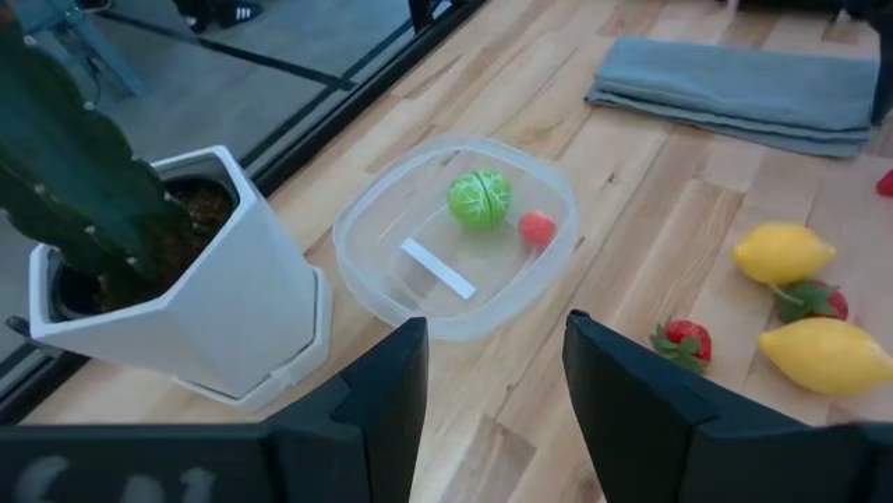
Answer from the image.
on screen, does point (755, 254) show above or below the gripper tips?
Above.
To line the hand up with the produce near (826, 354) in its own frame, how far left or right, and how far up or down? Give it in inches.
Right: 7.8 in / down: 3.2 in.
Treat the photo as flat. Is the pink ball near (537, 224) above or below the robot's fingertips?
Above.
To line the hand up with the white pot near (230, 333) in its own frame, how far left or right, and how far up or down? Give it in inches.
Left: 5.6 in / down: 3.1 in.
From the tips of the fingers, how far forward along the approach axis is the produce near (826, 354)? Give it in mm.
120 mm.
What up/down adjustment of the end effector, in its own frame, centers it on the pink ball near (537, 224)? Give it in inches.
Down: 1.6 in.
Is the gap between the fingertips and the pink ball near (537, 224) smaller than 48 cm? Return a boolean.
True
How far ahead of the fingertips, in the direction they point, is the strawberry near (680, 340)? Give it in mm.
148 mm.
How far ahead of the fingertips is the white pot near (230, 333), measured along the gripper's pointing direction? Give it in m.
0.140 m.
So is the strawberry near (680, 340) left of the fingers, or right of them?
Right.
